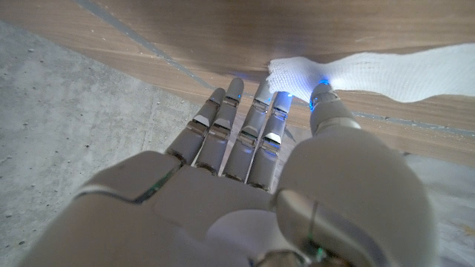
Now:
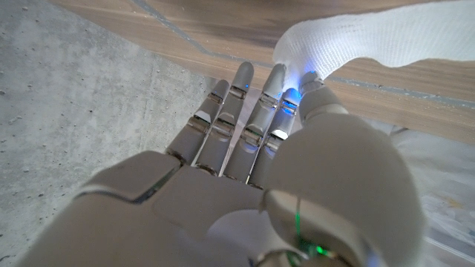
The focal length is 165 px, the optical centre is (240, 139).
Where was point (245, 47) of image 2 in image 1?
[250, 83]
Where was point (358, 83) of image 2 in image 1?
[363, 115]
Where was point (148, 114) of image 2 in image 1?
[146, 146]
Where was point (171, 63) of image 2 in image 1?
[171, 95]
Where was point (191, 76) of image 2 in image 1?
[191, 106]
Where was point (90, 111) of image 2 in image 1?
[87, 146]
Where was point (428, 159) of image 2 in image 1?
[435, 183]
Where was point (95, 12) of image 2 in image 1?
[101, 52]
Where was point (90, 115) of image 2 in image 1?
[87, 150]
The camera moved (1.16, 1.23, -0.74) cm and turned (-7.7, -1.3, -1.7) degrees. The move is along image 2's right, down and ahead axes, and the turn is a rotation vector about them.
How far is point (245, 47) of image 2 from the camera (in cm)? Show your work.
Same point in image 1: (250, 83)
Lens distortion: small, but non-square pixels can throw off triangulation
Depth by eye ≈ 18.0 cm
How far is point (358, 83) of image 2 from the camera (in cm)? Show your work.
Same point in image 1: (363, 115)
Lens distortion: small
Corrected for the turn = (363, 115) rotated by (7.7, 1.3, 1.7) degrees = (374, 95)
Shift in x = 374 - 358 = 16 px
Pixels from centre = 374 - 240 = 134 px
Depth = (focal length × move right - pixels from centre × move ahead) / shift = (165 × 1.16 - 134 × (-0.74)) / 16 = (191.4 - (-99.16)) / 16 = 290.56 / 16 = 18.2 cm
